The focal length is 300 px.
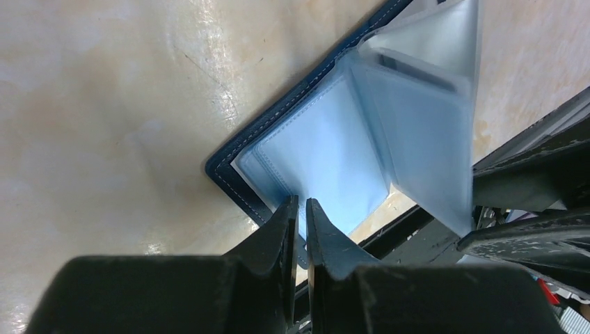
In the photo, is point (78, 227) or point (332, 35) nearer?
point (78, 227)

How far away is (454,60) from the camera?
16.8 cm

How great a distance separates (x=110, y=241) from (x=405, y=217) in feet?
0.760

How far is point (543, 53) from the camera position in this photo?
29.8cm

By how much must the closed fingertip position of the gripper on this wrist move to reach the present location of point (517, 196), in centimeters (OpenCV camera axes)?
(11.4, -0.4, 0.6)

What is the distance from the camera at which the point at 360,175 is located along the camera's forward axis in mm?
167

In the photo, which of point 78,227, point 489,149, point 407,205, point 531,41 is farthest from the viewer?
point 489,149

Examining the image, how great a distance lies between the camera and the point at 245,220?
0.482ft

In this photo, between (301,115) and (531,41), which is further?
(531,41)

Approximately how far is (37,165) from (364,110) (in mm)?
128

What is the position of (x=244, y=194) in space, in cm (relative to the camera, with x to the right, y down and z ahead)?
(-2.5, 1.2, 13.4)

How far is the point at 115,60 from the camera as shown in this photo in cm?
9.0

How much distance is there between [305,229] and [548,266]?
0.117 m

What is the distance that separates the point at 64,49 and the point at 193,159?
52 mm

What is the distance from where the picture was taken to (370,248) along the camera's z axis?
248 millimetres

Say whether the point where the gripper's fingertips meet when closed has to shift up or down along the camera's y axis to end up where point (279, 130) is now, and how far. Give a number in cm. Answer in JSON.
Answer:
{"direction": "up", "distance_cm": 3.5}

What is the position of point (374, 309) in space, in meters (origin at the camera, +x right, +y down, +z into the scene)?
(0.008, 0.016, 0.033)

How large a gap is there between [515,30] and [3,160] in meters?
0.324

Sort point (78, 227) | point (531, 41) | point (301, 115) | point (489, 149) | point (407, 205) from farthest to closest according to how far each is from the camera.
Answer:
point (489, 149) → point (531, 41) → point (407, 205) → point (301, 115) → point (78, 227)

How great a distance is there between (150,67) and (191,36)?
17 mm

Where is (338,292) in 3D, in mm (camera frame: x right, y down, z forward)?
(6, 20, 47)

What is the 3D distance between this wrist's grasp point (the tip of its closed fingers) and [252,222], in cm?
2.5

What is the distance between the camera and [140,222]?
0.115m

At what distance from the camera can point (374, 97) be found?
0.475ft

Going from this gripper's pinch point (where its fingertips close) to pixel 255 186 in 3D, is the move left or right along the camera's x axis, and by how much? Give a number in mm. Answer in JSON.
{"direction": "left", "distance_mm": 19}

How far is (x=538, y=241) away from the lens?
12.3 centimetres

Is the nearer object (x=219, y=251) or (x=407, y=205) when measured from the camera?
(x=219, y=251)
